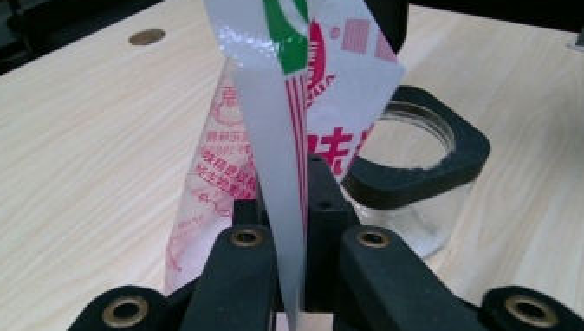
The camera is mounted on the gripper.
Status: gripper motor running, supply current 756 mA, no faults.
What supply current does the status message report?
The supply current is 756 mA.
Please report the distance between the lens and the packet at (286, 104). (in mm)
64
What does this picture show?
A black gripper is at a plastic packet with printed writing, with a clear container behind it on a light wooden table.
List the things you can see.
Gripper, printed packet, black-rimmed clear container, wooden table
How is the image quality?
Slightly soft and grainy, indoor lighting
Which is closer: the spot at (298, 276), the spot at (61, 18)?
spot at (298, 276)
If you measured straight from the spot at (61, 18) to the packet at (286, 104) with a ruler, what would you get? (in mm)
1268
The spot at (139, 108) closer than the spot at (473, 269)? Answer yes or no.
no
